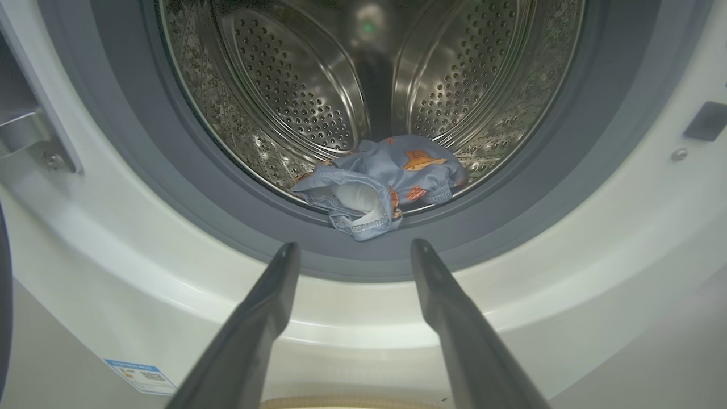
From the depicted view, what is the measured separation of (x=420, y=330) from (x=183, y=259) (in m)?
0.214

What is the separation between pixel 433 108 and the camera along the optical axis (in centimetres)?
49.8

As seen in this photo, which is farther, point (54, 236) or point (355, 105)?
point (355, 105)

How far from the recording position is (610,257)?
203mm

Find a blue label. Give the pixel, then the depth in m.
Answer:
(139, 376), 0.319 m

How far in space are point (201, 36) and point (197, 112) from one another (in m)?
0.261

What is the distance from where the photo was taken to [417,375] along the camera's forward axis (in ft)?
0.932

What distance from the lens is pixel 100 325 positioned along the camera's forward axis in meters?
0.248

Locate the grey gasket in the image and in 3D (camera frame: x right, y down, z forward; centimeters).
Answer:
(170, 187), at (-12.4, -0.6, 17.7)

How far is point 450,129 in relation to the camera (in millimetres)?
514

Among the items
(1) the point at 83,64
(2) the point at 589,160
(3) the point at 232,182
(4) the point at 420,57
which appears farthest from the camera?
(4) the point at 420,57

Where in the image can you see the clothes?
(380, 181)

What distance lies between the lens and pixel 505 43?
1.417 feet

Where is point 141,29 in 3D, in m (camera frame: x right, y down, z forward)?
(-0.124, -0.094, 0.149)

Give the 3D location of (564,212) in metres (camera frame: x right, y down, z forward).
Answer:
(0.140, 0.011, 0.188)

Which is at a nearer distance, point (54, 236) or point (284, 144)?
point (54, 236)

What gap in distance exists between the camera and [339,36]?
417 millimetres

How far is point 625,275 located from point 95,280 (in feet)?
1.337

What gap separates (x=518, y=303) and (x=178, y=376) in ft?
1.239

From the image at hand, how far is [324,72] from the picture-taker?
458 mm
